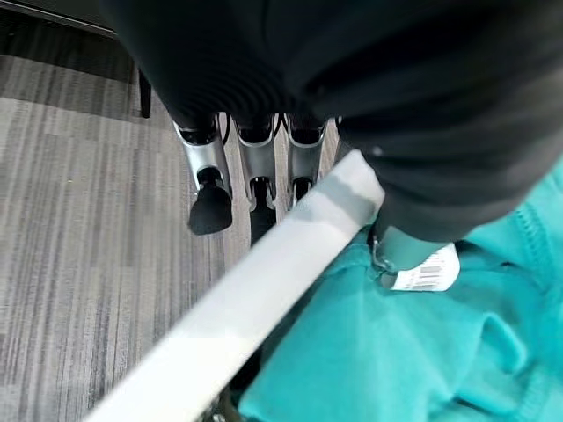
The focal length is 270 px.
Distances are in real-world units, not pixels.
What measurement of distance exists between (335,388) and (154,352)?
2.64 inches

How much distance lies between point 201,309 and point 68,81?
34.81 inches

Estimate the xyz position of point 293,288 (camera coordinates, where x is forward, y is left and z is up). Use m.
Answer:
(0.098, -0.002, -0.022)

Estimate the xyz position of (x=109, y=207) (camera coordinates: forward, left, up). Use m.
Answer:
(0.637, 0.409, 0.047)

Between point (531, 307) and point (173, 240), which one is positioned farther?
point (173, 240)

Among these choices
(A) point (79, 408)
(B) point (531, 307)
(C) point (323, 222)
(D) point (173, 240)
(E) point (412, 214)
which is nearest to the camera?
(E) point (412, 214)

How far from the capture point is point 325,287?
4.69 inches

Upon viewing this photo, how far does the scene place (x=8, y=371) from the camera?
0.472 meters

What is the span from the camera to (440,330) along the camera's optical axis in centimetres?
12.3

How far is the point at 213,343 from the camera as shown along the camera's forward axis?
0.092m

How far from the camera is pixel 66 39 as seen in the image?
0.724 metres

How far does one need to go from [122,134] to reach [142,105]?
0.112m

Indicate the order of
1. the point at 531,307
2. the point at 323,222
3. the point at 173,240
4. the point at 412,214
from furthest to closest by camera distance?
the point at 173,240 → the point at 531,307 → the point at 323,222 → the point at 412,214

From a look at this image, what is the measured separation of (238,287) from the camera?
3.77 inches

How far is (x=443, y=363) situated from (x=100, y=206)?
717mm

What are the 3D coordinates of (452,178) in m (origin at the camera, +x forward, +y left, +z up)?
(0.060, -0.036, 0.011)

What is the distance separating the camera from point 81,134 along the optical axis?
663mm

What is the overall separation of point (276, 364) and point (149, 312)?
0.569 metres

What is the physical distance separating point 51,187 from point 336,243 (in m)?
0.729

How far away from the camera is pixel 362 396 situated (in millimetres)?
106

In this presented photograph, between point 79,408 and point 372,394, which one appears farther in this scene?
point 79,408

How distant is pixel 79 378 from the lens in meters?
0.514

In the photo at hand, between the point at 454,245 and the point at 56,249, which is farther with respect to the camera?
the point at 56,249
